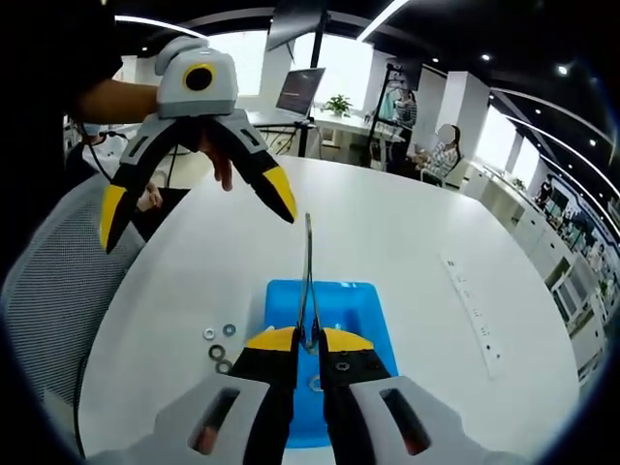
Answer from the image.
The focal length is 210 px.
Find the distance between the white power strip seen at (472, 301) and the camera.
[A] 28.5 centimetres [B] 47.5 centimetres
[A]
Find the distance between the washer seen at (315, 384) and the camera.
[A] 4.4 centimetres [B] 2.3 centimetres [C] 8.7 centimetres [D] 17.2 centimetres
[D]
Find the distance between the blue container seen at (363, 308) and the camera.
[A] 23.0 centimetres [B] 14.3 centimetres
[A]
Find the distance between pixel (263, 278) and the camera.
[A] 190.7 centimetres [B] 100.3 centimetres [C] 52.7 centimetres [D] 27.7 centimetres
[D]
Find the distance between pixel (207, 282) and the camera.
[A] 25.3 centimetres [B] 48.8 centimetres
[A]
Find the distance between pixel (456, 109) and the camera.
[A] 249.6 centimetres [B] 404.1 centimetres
[A]
